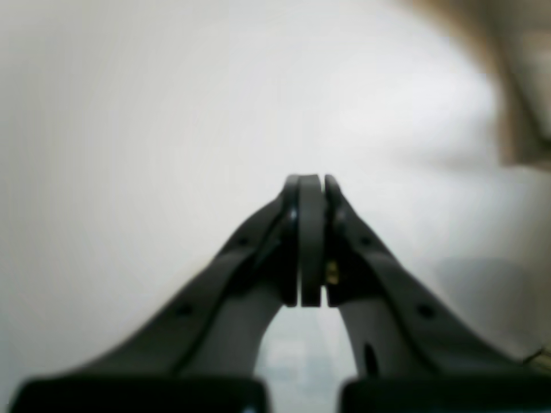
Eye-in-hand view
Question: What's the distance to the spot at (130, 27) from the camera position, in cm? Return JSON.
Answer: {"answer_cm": 21.4}

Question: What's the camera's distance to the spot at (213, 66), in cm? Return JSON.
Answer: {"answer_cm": 20.5}

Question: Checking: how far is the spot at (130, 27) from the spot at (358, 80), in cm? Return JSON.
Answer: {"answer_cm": 15.2}

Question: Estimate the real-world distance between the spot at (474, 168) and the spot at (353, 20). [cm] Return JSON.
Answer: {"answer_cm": 11.6}

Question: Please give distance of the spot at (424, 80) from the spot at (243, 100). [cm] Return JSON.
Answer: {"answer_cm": 11.1}

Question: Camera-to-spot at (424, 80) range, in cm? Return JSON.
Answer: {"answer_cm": 17.7}

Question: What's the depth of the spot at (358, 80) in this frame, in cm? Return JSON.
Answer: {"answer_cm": 18.6}

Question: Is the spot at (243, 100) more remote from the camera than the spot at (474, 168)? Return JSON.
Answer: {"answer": true}

